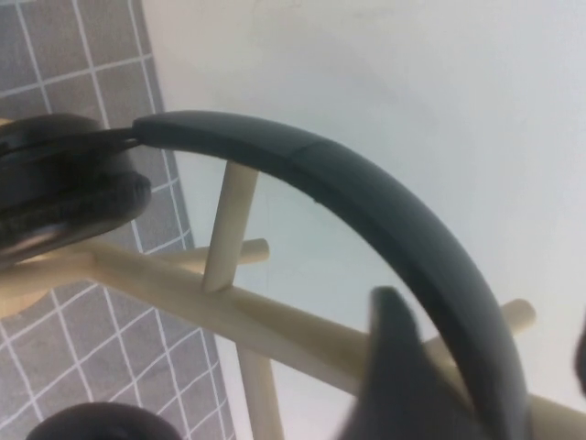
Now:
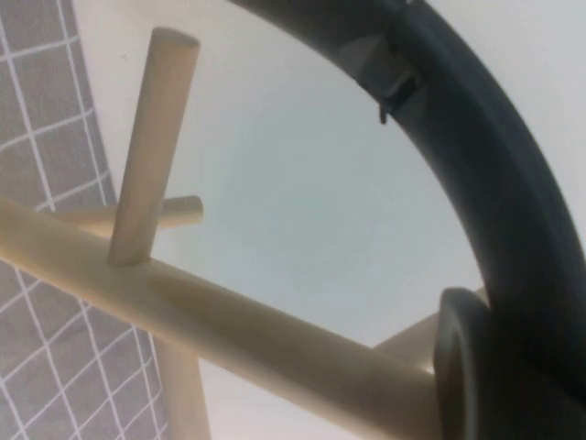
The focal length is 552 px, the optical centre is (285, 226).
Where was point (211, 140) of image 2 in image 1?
[258, 208]
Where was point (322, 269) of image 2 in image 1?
[360, 326]
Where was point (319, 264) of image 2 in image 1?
[357, 322]
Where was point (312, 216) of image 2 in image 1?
[349, 276]
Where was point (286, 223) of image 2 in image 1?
[325, 282]
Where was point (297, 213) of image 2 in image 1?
[335, 273]
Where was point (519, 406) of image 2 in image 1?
on the gripper
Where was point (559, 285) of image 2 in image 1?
moved
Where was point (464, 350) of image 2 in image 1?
on the gripper
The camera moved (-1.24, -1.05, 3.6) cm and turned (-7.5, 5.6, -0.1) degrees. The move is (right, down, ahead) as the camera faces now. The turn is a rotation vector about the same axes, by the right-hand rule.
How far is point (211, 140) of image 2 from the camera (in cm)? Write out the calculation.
Match in image 1: (258, 208)
Lens distortion: small
With the camera's turn undone = (258, 208) rotated by (7.5, -5.6, 0.1) degrees = (203, 134)
Disparity in x = 203 - 211 = -8 px, too small to triangulate
Depth ≈ 41.2 cm
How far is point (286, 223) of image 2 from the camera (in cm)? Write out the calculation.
Match in image 1: (325, 282)
Lens distortion: small
With the camera's turn undone = (325, 282) rotated by (7.5, -5.6, 0.1) degrees = (271, 209)
Disparity in x = 271 - 286 = -15 px
Pixels from centre = 271 - 285 = -14 px
Depth = (focal length · move right - pixels from centre · move ahead) / disparity = (552 · (-1.24) - (-14) · 3.6) / (-15) = (-684.48 - (-50.4)) / (-15) = -634.08 / (-15) = 42.3 cm
